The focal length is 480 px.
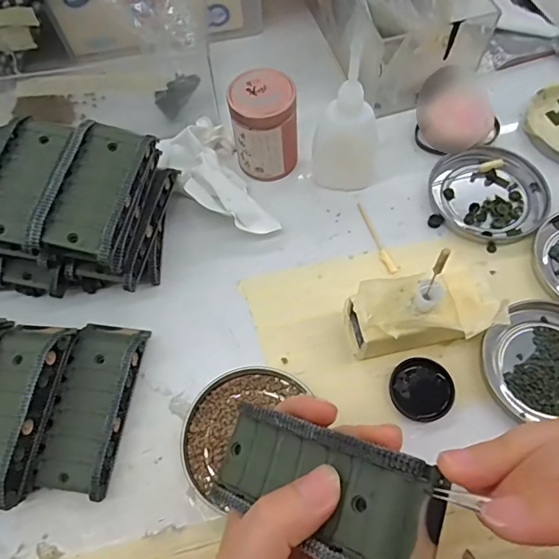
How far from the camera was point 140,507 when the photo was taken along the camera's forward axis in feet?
0.858

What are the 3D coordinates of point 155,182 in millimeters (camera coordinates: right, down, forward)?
(-82, -64, 320)

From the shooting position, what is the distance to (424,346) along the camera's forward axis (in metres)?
0.294

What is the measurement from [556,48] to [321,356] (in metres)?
0.329

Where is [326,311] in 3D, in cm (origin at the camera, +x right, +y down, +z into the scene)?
(3.0, 2.0, 30.6)

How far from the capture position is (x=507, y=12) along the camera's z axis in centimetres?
41.7

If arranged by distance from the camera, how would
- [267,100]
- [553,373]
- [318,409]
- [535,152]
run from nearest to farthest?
1. [318,409]
2. [553,373]
3. [267,100]
4. [535,152]

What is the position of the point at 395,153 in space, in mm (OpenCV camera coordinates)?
(88, -95, 364)

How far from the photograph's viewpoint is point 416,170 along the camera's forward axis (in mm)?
356

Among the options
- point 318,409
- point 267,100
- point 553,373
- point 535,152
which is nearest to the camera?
point 318,409

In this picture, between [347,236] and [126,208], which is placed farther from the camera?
[347,236]

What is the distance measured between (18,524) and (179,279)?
0.165 metres

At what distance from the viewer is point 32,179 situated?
29.0 cm

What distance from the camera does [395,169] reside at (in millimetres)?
357

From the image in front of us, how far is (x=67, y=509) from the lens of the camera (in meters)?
0.263

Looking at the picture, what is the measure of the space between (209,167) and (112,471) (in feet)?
0.659

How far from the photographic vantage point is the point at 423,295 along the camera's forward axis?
0.854 ft

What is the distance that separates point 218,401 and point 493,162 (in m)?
0.256

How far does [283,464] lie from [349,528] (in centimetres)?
3.7

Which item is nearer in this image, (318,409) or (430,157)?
(318,409)

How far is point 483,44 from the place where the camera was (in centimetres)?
34.7

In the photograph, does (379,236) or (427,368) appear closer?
(427,368)

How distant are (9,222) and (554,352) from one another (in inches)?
12.89
